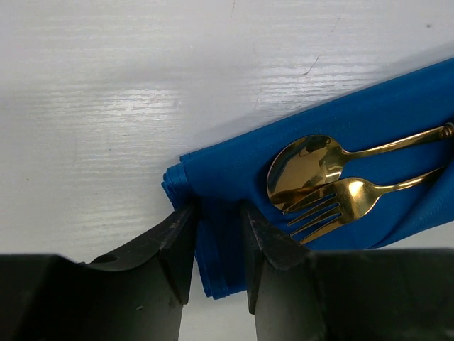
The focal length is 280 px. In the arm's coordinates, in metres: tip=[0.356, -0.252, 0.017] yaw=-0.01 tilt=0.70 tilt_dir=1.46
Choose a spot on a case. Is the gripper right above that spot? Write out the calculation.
Case: pixel (227, 167)
Going straight down, the gripper lands at: (218, 204)
Error right in the image ≈ 0.005 m
Error up in the image ≈ 0.022 m
Image right, in the arm's axes = (cos(yaw), sin(yaw)) = (cos(-0.01), sin(-0.01)) = (1.000, -0.010)
Image up, in the arm's axes = (-sin(yaw), cos(yaw)) = (0.010, 1.000)
Move = error right * image right + error up * image up = 0.005 * (1.000, -0.010) + 0.022 * (0.010, 1.000) = (0.005, 0.022) m
Target = tip + move = (0.356, -0.252) + (0.005, 0.022) = (0.361, -0.230) m
Length of the move = sqrt(0.005^2 + 0.022^2) = 0.023 m
Lined up (within 0.02 m)? 0.023 >= 0.02, so no
